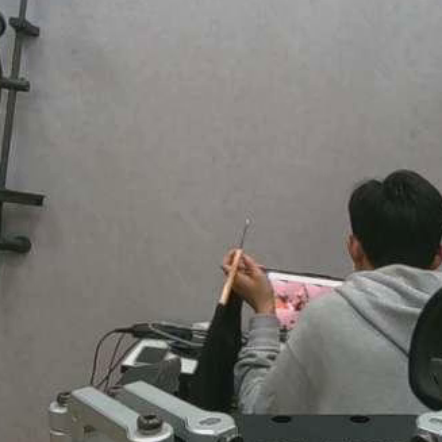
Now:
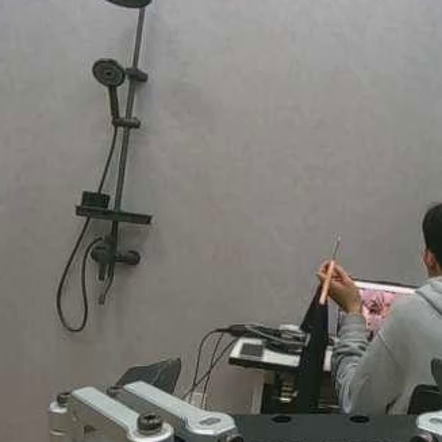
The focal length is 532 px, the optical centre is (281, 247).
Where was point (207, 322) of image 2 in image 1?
[109, 320]
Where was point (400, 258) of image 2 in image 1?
[331, 248]
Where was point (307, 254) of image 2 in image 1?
[226, 243]
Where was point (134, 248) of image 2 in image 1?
[23, 233]
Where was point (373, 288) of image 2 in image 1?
[300, 281]
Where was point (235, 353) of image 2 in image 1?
[131, 360]
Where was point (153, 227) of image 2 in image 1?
[46, 209]
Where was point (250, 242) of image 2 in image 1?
[161, 228]
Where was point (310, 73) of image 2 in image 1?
[231, 34]
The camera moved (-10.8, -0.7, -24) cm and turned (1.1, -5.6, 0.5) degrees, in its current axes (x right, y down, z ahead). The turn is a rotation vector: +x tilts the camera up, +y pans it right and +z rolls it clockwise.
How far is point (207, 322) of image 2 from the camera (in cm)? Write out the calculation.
In image 1: (109, 320)
Lens distortion: small
Without the rotation = (109, 320) rotated by (-1.1, 5.6, -0.5) degrees = (165, 330)
Disparity in x = 165 - 207 = -42 px
Pixels from centre = 165 - 281 = -116 px
Depth = (focal length × move right - pixels from centre × move ahead) / disparity = (532 × (-10.8) - (-116) × (-24)) / (-42) = (-5745.6 - 2784) / (-42) = -8529.6 / (-42) = 203.1 cm
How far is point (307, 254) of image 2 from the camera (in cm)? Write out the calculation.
In image 1: (226, 243)
Lens distortion: small
Without the rotation = (226, 243) rotated by (-1.1, 5.6, -0.5) degrees = (278, 253)
Disparity in x = 278 - 307 = -29 px
Pixels from centre = 278 - 281 = -3 px
Depth = (focal length × move right - pixels from centre × move ahead) / disparity = (532 × (-10.8) - (-3) × (-24)) / (-29) = (-5745.6 - 72) / (-29) = -5817.6 / (-29) = 200.6 cm
